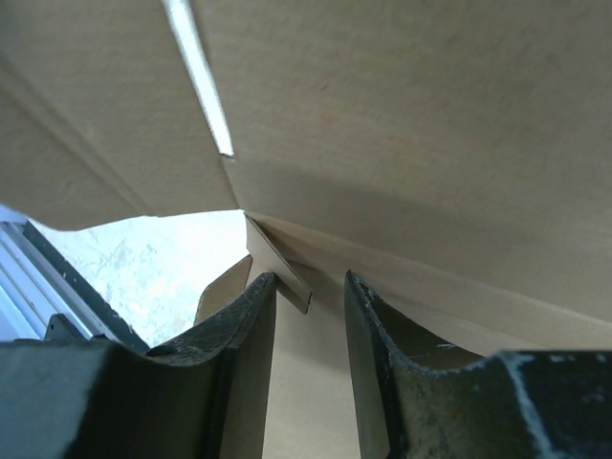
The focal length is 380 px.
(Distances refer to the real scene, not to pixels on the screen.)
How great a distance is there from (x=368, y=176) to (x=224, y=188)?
0.05m

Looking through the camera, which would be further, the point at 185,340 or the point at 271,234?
the point at 271,234

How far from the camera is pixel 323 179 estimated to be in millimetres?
105

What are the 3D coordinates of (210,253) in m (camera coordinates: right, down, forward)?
(-0.084, 0.015, 0.309)

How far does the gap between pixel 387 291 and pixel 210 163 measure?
100 mm

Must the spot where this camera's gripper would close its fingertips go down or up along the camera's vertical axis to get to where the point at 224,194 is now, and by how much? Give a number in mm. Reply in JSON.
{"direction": "up", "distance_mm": 32}

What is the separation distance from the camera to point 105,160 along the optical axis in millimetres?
100

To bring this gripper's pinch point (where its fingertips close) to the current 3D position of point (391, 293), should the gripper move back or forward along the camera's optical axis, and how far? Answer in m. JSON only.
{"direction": "forward", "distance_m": 0.021}

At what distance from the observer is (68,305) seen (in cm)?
42.1

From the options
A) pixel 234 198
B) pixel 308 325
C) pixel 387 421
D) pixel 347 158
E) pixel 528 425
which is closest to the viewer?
pixel 528 425

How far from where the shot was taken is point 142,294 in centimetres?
35.4

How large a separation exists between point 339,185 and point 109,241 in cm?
35.6

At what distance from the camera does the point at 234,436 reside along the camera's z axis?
0.07m

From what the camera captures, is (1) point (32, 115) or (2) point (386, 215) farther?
(2) point (386, 215)

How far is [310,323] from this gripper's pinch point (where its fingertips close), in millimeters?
41

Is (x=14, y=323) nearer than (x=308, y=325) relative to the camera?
No

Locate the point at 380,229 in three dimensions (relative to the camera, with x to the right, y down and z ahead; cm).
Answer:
(2.1, -0.2, 12.1)

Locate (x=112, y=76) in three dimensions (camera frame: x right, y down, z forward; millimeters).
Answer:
(-42, -33, 77)

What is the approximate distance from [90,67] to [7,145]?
0.099 ft

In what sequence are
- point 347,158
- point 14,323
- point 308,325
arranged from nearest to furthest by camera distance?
point 347,158
point 308,325
point 14,323

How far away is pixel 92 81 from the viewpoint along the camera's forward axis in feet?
0.25

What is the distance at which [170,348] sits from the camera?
74 millimetres

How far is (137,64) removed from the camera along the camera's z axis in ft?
0.25

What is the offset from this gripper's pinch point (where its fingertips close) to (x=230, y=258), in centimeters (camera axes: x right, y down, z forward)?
(-6.4, 0.1, 14.8)

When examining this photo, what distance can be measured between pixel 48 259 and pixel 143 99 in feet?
1.55

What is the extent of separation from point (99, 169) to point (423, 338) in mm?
94

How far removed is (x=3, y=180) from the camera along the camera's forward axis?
0.306 ft
